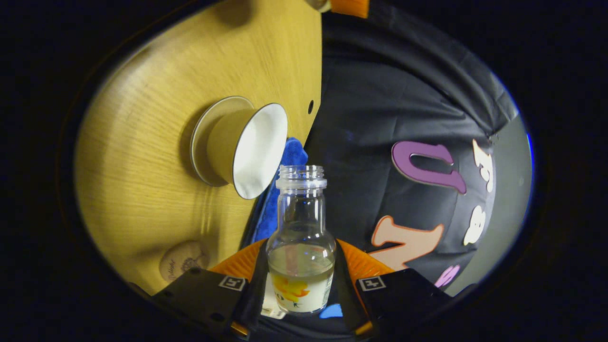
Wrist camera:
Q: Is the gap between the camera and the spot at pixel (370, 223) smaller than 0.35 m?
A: no
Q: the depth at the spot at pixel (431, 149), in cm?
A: It's about 43.3 cm away.
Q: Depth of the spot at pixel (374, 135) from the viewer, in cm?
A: About 55.0 cm.
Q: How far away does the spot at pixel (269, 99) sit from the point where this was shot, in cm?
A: Estimated at 23.6 cm.
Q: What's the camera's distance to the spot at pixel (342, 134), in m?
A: Roughly 0.596 m.
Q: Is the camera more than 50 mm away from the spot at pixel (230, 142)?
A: yes
